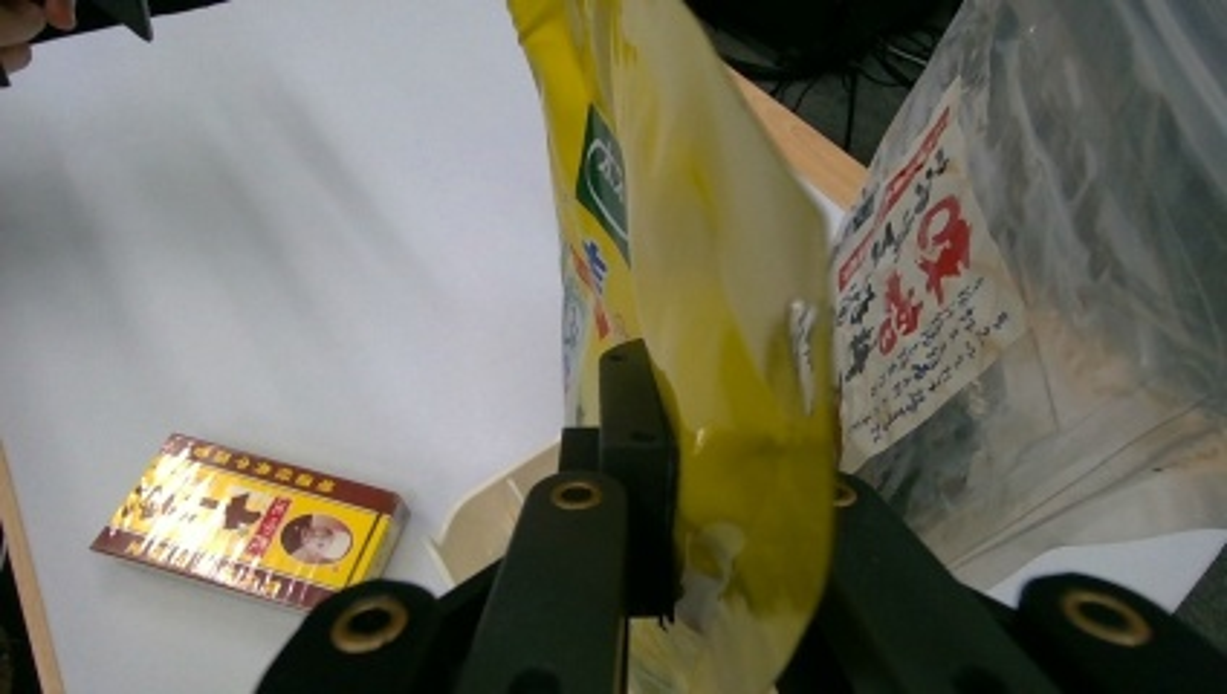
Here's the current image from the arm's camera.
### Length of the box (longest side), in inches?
4.8

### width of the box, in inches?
2.3

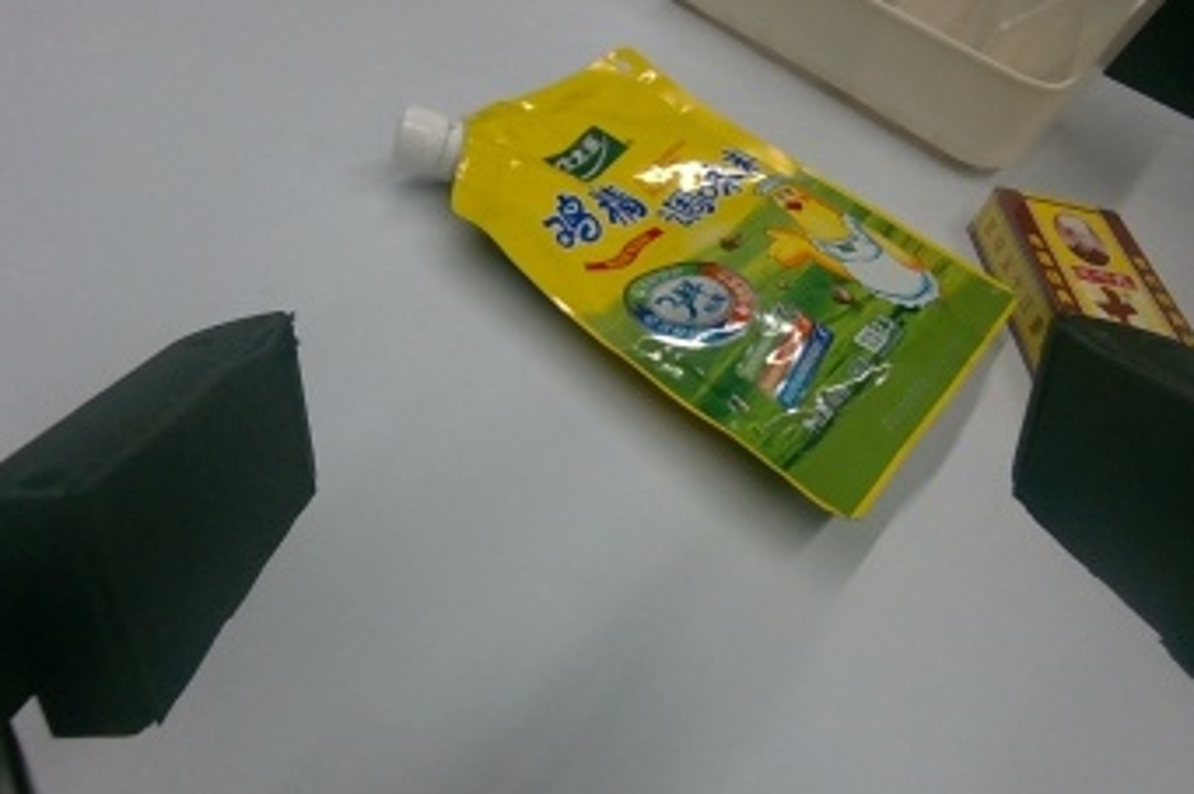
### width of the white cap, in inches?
0.8

